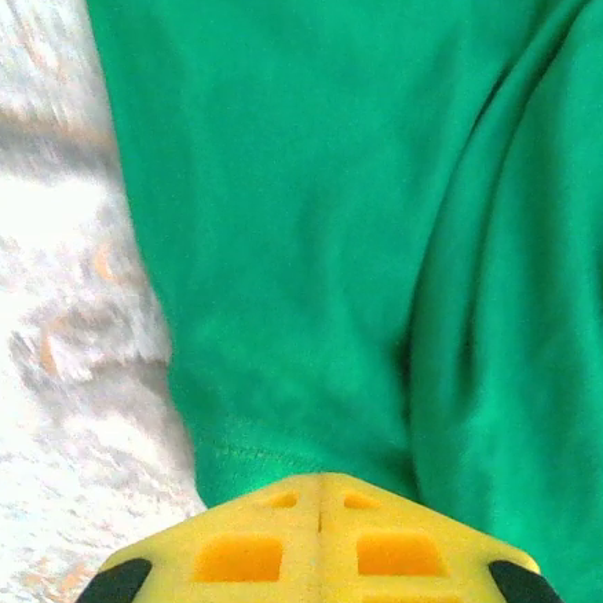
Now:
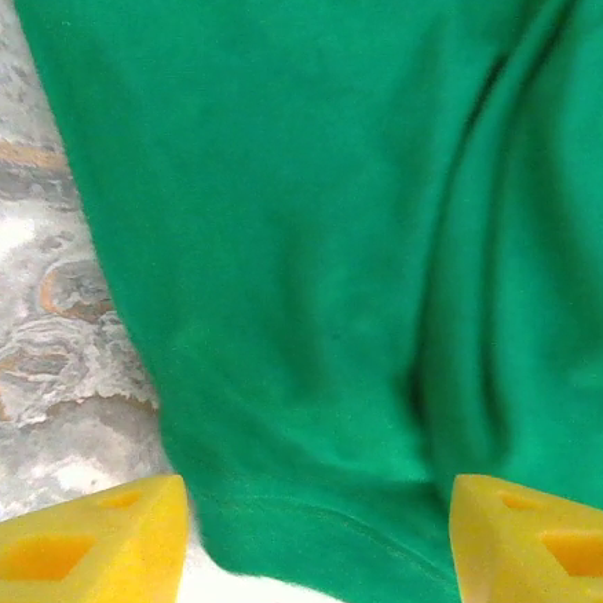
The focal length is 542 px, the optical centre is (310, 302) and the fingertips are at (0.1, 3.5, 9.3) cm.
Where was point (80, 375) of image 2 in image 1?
[125, 337]
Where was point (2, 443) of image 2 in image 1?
[50, 397]
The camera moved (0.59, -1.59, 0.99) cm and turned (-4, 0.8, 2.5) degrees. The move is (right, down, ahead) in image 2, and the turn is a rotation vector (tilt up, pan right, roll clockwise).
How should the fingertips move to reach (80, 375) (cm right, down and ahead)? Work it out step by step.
Match in image 1: (125, 337)
Lens distortion: small
Without the rotation = (125, 337) rotated by (4, -0.8, -2.5) degrees = (118, 307)
Shift in y = 307 − 375 = -68 px
Pixels from centre = 307 − 302 = 5 px
Depth = (focal length × move down − pixels from centre × move ahead) / shift = (542 × (-1.59) − 5 × 0.99) / (-68) = (-861.78 − 4.95) / (-68) = -866.73 / (-68) = 12.7 cm
Right of the camera = (x − centre x) × depth / focal length = (80 − 310) × 12.7 / 542 = -5.4 cm
Down from the camera = (y − centre y) × depth / focal length = (375 − 302) × 12.7 / 542 = 1.7 cm
Offset = (right, down, depth) − fingertips = (-5.4, 1.7, 12.7) − (0.1, 3.5, 9.3) = (-5.5, -1.8, 3.4) cm
Would the fingertips close on that exact spot? no
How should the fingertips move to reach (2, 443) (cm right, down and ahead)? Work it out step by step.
Match in image 1: (50, 397)
Lens distortion: small
Without the rotation = (50, 397) rotated by (4, -0.8, -2.5) degrees = (47, 370)
Shift in y = 370 − 443 = -73 px
Pixels from centre = 370 − 302 = 68 px
Depth = (focal length × move down − pixels from centre × move ahead) / shift = (542 × (-1.59) − 68 × 0.99) / (-73) = (-861.78 − 67.32) / (-73) = -929.1 / (-73) = 12.7 cm
Right of the camera = (x − centre x) × depth / focal length = (2 − 310) × 12.7 / 542 = -7.2 cm
Down from the camera = (y − centre y) × depth / focal length = (443 − 302) × 12.7 / 542 = 3.3 cm
Offset = (right, down, depth) − fingertips = (-7.2, 3.3, 12.7) − (0.1, 3.5, 9.3) = (-7.3, -0.2, 3.4) cm
Would the fingertips close on that exact spot? no
